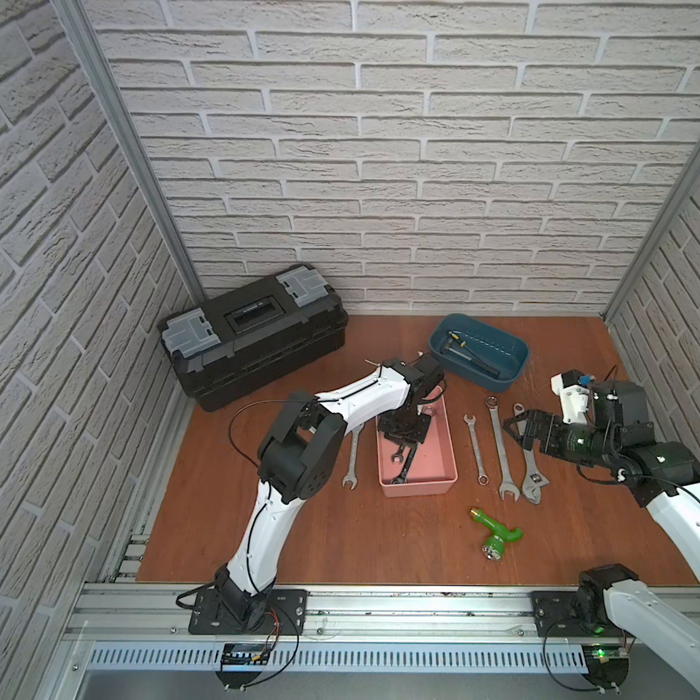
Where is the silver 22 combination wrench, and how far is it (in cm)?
(507, 487), 90.4 cm
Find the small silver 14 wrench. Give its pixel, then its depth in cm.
(482, 478), 91.3 cm
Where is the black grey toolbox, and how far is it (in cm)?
(223, 347), 92.1 cm
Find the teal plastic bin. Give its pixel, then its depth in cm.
(474, 351), 113.7 cm
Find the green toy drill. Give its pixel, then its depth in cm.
(494, 546), 79.9 cm
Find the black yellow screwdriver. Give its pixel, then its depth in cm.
(452, 333), 116.1 cm
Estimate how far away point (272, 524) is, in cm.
59.4
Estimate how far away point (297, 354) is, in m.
1.010
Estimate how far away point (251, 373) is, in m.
0.969
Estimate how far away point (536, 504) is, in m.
0.883
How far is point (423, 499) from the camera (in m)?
0.893
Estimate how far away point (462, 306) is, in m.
1.258
